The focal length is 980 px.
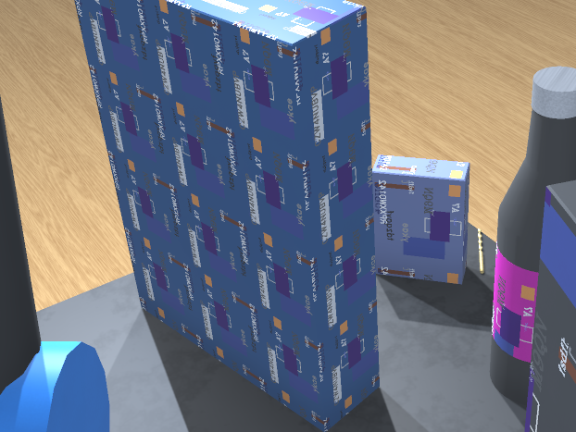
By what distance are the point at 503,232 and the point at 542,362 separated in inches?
9.19

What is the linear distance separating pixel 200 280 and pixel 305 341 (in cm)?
10.1

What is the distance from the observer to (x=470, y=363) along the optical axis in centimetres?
70.1

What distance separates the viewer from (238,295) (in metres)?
0.654

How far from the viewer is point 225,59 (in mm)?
539

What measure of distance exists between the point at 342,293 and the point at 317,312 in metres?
0.023

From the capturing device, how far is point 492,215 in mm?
1855

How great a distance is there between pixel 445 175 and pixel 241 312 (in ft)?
0.603

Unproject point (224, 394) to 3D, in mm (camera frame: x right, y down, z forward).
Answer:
(-45, 126, 695)

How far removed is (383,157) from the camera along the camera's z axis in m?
0.746

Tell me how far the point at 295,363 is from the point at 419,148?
1.466 metres

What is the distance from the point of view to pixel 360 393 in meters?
0.673

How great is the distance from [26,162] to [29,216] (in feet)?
0.700

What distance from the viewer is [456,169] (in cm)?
72.5

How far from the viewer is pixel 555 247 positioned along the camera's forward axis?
1.131ft

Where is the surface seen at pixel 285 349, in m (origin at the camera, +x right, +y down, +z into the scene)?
(-0.002, 0.087, 0.643)

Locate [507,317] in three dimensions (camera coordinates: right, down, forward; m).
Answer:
(0.141, 0.065, 0.634)

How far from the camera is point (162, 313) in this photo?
75.4 centimetres
